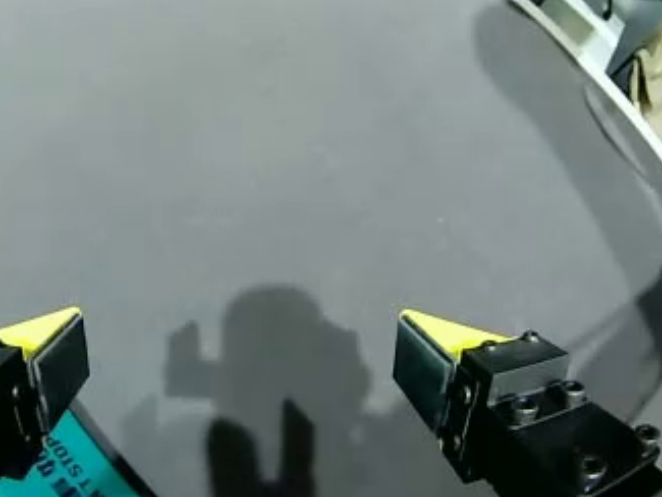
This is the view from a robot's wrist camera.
- Give me the direct distance from the surface at (223,438) to the surface at (502,288). I need it in mm. Return JSON.
- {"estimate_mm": 242}
- Answer this for the image: the surface at (282,365) closer to the camera than the surface at (569,96)? Return JSON.
- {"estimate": true}
- Which is the more faraway one, the surface at (86,294) or the surface at (502,288)? Return JSON.
- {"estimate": "surface at (502,288)"}
- Between the surface at (223,438) and the surface at (510,231), which is at greater depth? Return JSON.
- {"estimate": "surface at (510,231)"}
- How far back from the lens is the surface at (555,214)? I need it in mm. Return JSON.
- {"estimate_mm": 370}
